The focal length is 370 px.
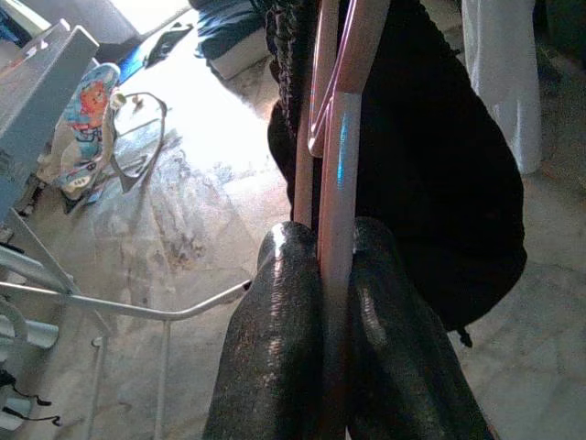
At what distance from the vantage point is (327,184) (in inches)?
2.84

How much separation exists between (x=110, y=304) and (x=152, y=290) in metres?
0.36

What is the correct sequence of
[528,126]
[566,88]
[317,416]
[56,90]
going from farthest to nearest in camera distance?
[566,88] > [528,126] > [56,90] > [317,416]

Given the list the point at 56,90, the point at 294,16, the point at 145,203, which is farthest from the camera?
the point at 145,203

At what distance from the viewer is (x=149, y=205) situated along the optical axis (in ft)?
5.05

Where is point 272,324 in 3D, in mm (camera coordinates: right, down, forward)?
(-4, 17, 58)

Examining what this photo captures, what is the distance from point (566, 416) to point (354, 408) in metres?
0.80

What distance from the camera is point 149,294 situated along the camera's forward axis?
1223mm

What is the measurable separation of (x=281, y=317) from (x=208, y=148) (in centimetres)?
161.8

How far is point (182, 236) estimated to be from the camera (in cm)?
132.8

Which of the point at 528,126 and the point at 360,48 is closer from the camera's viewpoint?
the point at 360,48

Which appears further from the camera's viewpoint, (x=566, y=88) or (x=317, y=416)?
(x=566, y=88)

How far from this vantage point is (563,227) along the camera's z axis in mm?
840

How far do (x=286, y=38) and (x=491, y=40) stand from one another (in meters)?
0.77

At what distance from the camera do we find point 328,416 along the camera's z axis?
0.06 meters

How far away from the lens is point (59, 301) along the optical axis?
832 millimetres

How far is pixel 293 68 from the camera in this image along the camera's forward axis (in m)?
0.14

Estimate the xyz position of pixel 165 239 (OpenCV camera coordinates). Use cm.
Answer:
(-47.3, 8.2, 135.6)

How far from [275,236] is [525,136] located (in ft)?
3.08

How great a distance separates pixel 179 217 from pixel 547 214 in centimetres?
115.2

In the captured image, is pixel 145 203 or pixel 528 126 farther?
pixel 145 203

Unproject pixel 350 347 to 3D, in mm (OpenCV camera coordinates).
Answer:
(9, 22, 63)

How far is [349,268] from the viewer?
68mm
